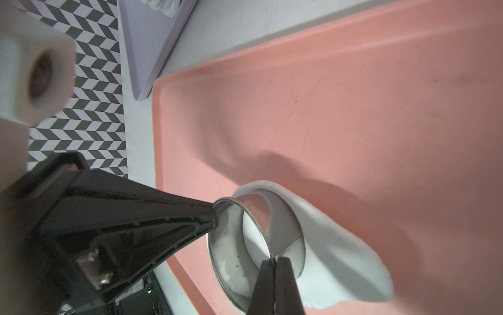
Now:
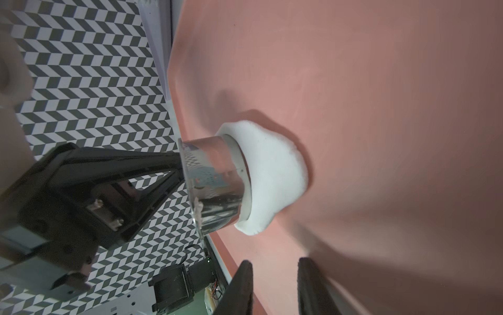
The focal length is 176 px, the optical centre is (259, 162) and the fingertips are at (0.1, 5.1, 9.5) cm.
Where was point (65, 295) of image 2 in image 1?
out of view
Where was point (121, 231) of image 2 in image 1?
[105, 290]
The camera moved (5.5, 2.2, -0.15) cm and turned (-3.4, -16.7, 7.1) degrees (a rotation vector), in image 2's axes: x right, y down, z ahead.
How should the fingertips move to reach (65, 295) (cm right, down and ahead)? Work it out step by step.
Match in image 1: out of view, so can't triangulate
Estimated depth ≈ 12.3 cm
Right of the camera ≈ -13.7 cm
Down from the camera ≈ 8.6 cm
From the fingertips = (right, down, depth) - fingertips = (-13.7, 8.6, 12.3) - (0.1, 5.1, 9.5) = (-13.8, 3.5, 2.8) cm
Between the fingers? no
